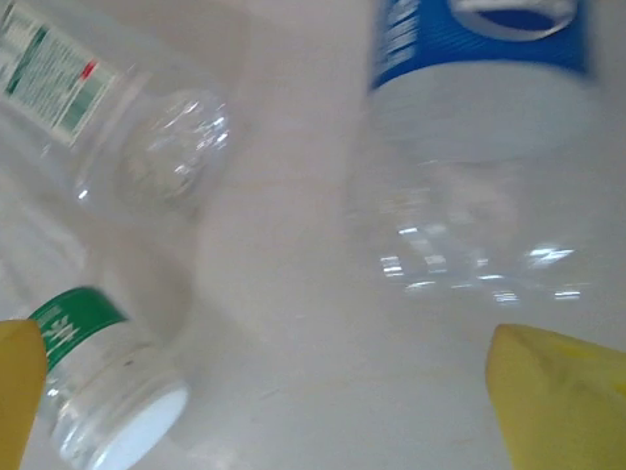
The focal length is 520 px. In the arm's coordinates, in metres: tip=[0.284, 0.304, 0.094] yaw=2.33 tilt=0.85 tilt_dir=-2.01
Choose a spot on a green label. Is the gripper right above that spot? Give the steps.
Green label: pixel (75, 313)
Where the gripper would land: (362, 340)
Offset right in the image ≈ -0.082 m
Offset up in the image ≈ 0.007 m
Image right, in the arm's axes = (cos(yaw), sin(yaw)) = (cos(2.33), sin(2.33)) = (-0.688, 0.725)
Image up, in the arm's axes = (-sin(yaw), cos(yaw)) = (-0.725, -0.688)
Move = offset right × image right + offset up × image up = -0.082 × (-0.688, 0.725) + 0.007 × (-0.725, -0.688) = (0.051, -0.064) m
Goal = tip + move = (0.284, 0.304) + (0.051, -0.064) = (0.335, 0.240) m
Distance to move = √(0.051² + (-0.064)²) = 0.082 m
Lined up (within 0.02 m)? 0.082 ≥ 0.02, so no
